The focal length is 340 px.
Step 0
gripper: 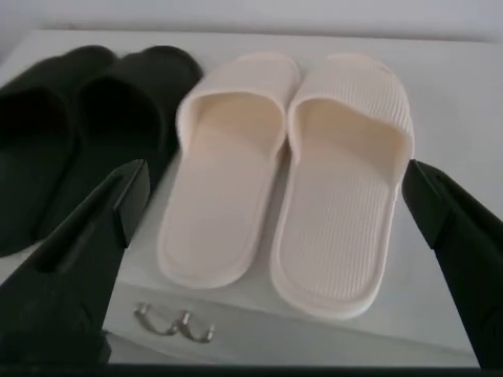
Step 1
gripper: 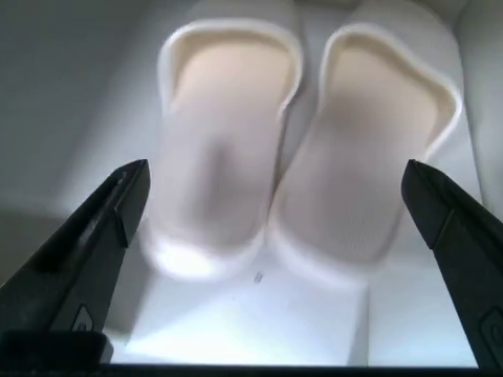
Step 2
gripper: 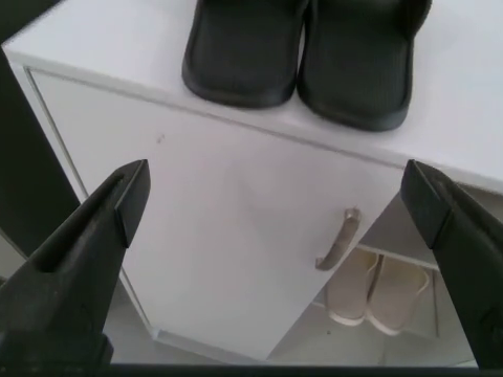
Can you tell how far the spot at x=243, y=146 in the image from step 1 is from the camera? approx. 203 millimetres
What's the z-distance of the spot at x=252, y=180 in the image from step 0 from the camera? approx. 287 millimetres
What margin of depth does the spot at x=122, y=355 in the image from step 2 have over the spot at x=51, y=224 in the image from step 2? approx. 152 millimetres
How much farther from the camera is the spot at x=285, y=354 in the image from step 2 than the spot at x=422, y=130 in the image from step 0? 409 millimetres
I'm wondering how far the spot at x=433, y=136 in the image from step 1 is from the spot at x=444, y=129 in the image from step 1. approx. 8 millimetres
